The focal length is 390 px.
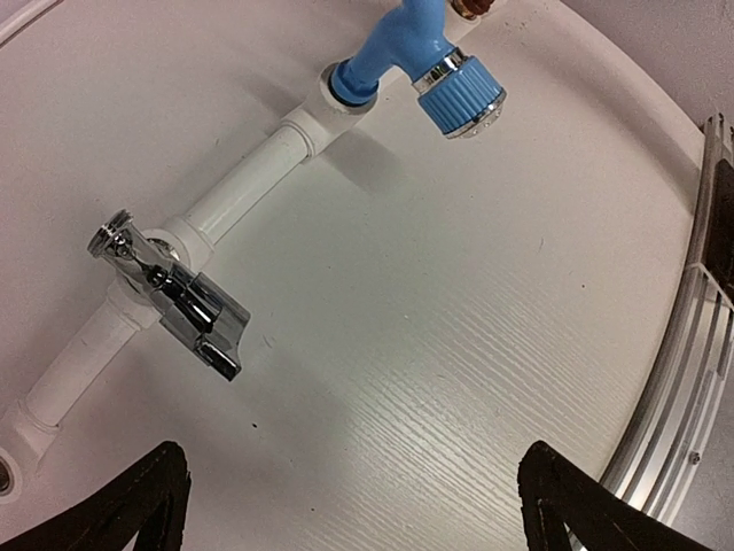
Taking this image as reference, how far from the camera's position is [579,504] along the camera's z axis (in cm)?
6.3

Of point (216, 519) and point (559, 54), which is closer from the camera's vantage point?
point (216, 519)

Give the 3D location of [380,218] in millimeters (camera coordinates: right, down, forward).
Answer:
(15, -33, 255)

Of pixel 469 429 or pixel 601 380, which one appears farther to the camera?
pixel 601 380

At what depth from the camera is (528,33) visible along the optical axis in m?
0.35

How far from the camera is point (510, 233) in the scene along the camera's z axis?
268mm

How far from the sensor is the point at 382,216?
0.26 m

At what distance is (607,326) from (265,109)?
1.014 feet

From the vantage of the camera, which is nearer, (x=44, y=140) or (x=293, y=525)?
(x=293, y=525)

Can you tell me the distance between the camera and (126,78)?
0.26 metres

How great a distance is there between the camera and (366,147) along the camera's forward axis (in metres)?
0.27

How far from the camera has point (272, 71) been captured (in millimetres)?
280

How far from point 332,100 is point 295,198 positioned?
0.07 m

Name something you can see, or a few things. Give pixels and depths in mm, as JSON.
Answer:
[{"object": "grey metal faucet", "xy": [173, 299], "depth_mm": 134}, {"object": "light blue faucet", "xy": [430, 63], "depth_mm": 157}]

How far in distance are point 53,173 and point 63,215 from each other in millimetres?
41

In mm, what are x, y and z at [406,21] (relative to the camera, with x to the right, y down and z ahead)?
(22, -109, 148)

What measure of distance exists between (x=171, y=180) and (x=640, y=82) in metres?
0.54

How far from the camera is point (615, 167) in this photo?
311mm
